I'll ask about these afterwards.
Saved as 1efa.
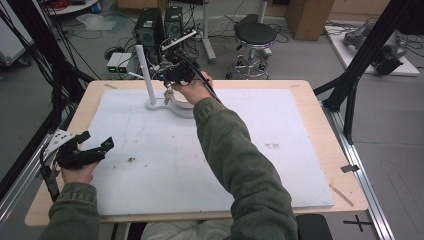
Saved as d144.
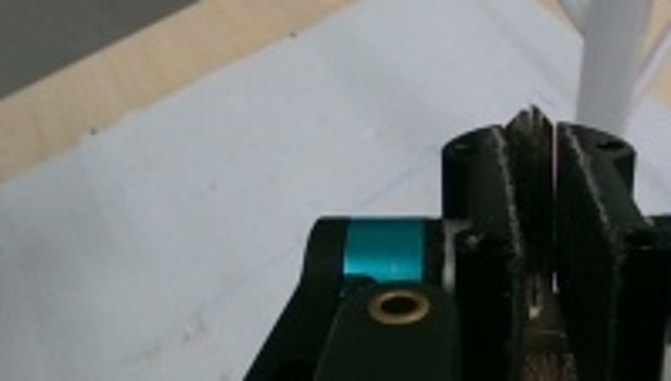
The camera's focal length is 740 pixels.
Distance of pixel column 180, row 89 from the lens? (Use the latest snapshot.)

17.9 in

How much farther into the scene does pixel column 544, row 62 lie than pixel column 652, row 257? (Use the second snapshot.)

13.4 in

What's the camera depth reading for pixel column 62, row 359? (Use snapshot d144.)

14.5 in

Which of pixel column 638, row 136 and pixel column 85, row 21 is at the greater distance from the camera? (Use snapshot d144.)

pixel column 85, row 21

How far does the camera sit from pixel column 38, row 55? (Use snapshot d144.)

59.8 in

